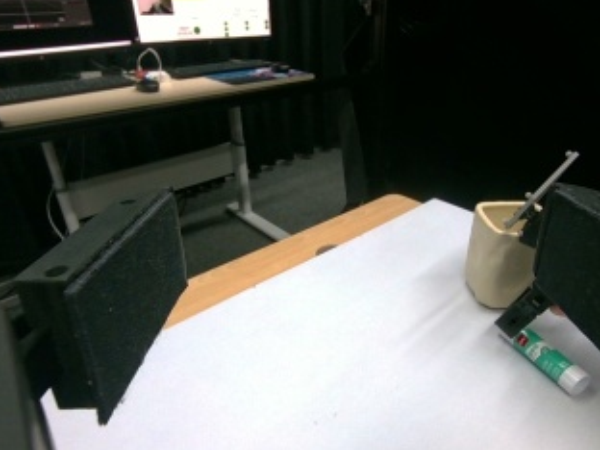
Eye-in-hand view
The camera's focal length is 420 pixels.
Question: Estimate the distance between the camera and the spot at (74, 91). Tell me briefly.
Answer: Maybe 1354 mm.

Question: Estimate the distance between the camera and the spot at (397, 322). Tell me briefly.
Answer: Maybe 478 mm.

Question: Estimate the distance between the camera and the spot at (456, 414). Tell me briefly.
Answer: Maybe 366 mm.

